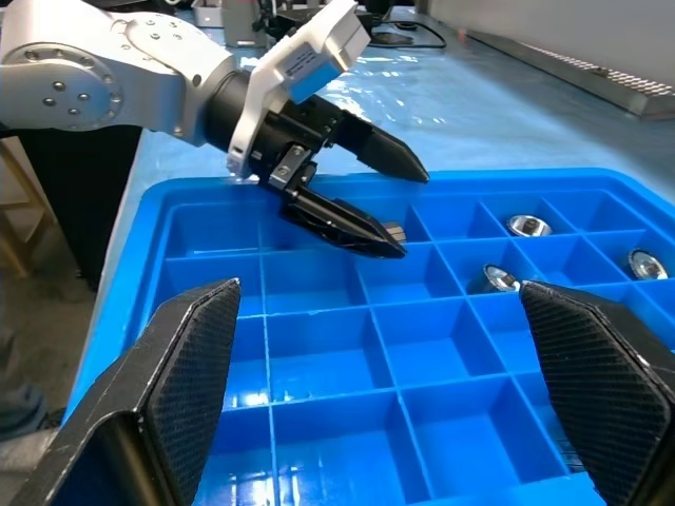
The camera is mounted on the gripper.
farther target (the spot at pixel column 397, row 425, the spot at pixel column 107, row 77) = the spot at pixel column 107, row 77
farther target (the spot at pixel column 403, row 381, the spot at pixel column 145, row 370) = the spot at pixel column 403, row 381
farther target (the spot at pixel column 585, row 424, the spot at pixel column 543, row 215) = the spot at pixel column 543, row 215
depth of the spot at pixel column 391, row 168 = 0.277 metres
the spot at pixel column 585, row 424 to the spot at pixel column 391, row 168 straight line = 0.219 metres
